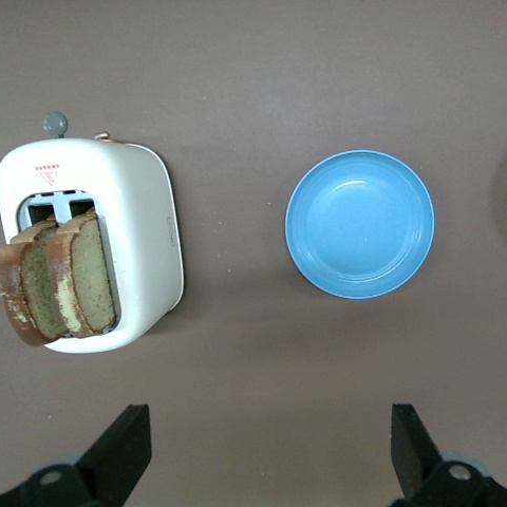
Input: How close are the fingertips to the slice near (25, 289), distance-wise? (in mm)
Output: About 295 millimetres from the slice near (25, 289).
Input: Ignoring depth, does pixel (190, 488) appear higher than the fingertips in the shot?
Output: No.
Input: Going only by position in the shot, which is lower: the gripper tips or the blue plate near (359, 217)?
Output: The gripper tips are lower in the shot.
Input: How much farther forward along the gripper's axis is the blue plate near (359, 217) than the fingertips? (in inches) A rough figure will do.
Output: About 16 inches along the axis.
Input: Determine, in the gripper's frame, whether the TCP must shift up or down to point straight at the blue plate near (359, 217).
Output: It's up.
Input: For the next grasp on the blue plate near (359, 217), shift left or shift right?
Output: I'd say right.
